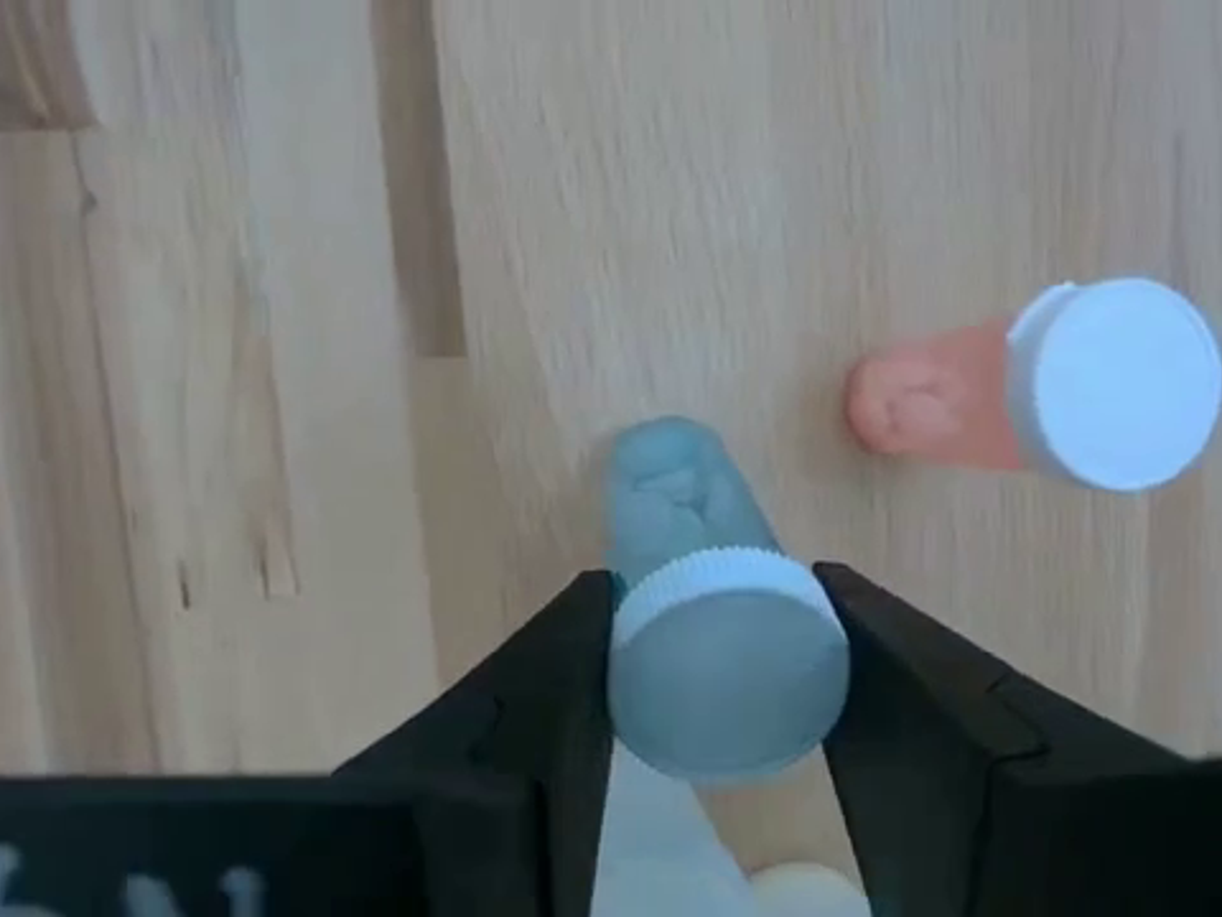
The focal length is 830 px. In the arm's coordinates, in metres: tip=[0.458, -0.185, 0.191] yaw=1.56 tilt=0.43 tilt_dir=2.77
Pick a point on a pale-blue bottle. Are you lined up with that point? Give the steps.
Pale-blue bottle: at (688, 599)
Going straight down, the gripper lands at: (707, 604)
Gap right in the picture ≈ -0.008 m
Gap up in the picture ≈ 0.004 m
Picture right, in the arm's axes = (cos(yaw), sin(yaw)) = (cos(1.56), sin(1.56)) = (0.011, 1.000)
Picture up, in the arm's axes = (-sin(yaw), cos(yaw)) = (-1.000, 0.011)
Move = gap right · picture right + gap up · picture up = -0.008 · (0.011, 1.000) + 0.004 · (-1.000, 0.011) = (-0.004, -0.008) m
Goal = tip + move = (0.458, -0.185) + (-0.004, -0.008) = (0.454, -0.193) m
Distance to move = √((-0.004)² + (-0.008)²) = 0.009 m
Lined up (within 0.02 m)? 0.009 < 0.02, so yes
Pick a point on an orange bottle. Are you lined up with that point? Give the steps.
Orange bottle: at (1034, 396)
Going straight down, the gripper lands at: (707, 604)
Gap right in the picture ≈ 0.037 m
Gap up in the picture ≈ 0.026 m
Picture right, in the arm's axes = (cos(yaw), sin(yaw)) = (cos(1.56), sin(1.56)) = (0.011, 1.000)
Picture up, in the arm's axes = (-sin(yaw), cos(yaw)) = (-1.000, 0.011)
Move = gap right · picture right + gap up · picture up = 0.037 · (0.011, 1.000) + 0.026 · (-1.000, 0.011) = (-0.026, 0.037) m
Goal = tip + move = (0.458, -0.185) + (-0.026, 0.037) = (0.432, -0.148) m
Distance to move = √((-0.026)² + 0.037²) = 0.045 m
Lined up (within 0.02 m)? 0.045 ≥ 0.02, so no
